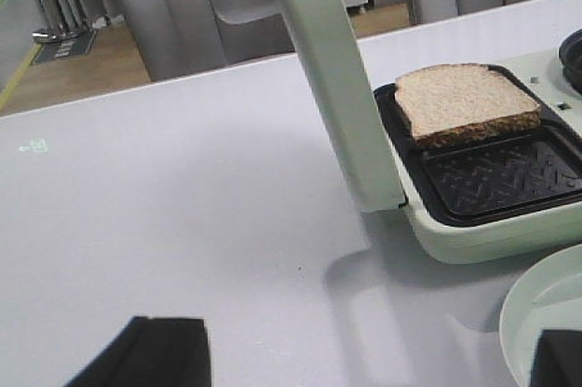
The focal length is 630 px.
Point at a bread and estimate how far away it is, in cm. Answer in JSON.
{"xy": [454, 104], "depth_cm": 53.7}
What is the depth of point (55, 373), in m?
0.447
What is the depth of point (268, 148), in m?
0.676
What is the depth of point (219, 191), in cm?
61.7
